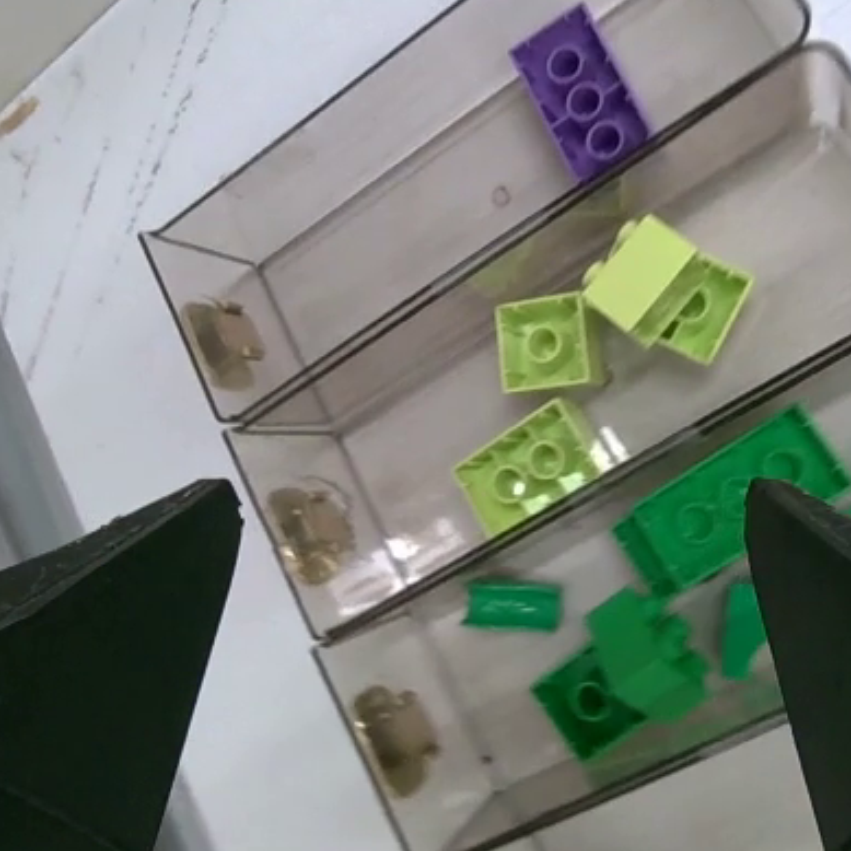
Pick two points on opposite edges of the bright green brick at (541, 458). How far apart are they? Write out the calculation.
True size ≈ 5.1 cm
Endpoints: (470, 501), (589, 430)
Apparent size = sqrt((589 - 470)^2 + (501 - 430)^2) = 139 px
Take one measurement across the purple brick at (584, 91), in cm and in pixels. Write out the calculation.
True size ≈ 3.1 cm
Endpoints: (541, 114), (620, 73)
Apparent size = sqrt((620 - 541)^2 + (114 - 73)^2) = 89 px
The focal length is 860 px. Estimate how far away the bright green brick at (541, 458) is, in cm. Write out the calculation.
Depth = focal length * true size / apparent size = 860 * 5.1 / 139 = 31.6 cm
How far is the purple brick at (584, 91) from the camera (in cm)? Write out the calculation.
Depth = focal length * true size / apparent size = 860 * 3.1 / 89 = 30.0 cm
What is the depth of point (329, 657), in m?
0.278
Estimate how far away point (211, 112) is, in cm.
37.9
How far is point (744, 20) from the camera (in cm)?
30.0
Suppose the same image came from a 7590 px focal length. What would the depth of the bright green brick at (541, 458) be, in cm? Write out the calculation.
Depth = focal length * true size / apparent size = 7590 * 5.1 / 139 = 278.5 cm
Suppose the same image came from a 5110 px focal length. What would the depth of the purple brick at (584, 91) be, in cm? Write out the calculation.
Depth = focal length * true size / apparent size = 5110 * 3.1 / 89 = 178.0 cm
